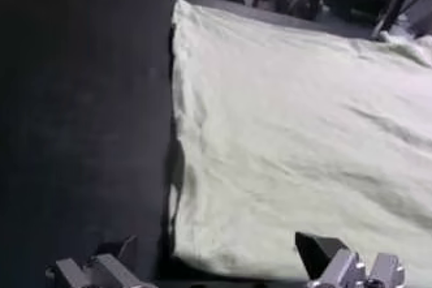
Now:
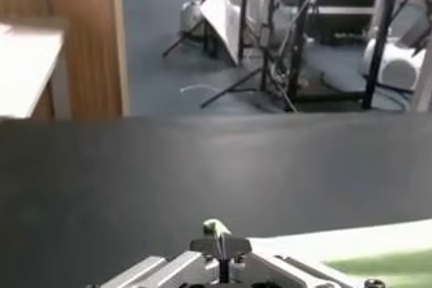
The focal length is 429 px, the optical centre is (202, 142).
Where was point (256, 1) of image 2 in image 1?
out of view
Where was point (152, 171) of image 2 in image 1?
[144, 15]
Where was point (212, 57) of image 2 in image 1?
[226, 1]
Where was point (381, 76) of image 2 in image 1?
hidden
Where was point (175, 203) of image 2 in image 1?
[156, 37]
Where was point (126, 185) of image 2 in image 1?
[120, 17]
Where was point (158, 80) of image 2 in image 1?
hidden
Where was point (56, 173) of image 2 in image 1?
out of view
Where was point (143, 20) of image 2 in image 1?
out of view
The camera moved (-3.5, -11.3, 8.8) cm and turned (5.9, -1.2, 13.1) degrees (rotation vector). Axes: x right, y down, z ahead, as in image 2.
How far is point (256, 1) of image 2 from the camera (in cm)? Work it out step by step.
Same point in image 1: out of view, so can't triangulate
Estimated depth: about 361.2 cm
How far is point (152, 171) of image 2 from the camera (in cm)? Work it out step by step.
Same point in image 1: (144, 15)
Lens distortion: small
Without the rotation = (144, 15) rotated by (-5.9, 1.2, -13.1) degrees = (133, 77)
Parallax in y = 77 - 171 = -94 px
Pixels from centre = 77 - 142 = -65 px
Depth = (focal length * move down - pixels from centre * move ahead) / parallax = (429 * (-11.3) - (-65) * 8.8) / (-94) = (-4847.7 - (-572)) / (-94) = -4275.7 / (-94) = 45.5 cm
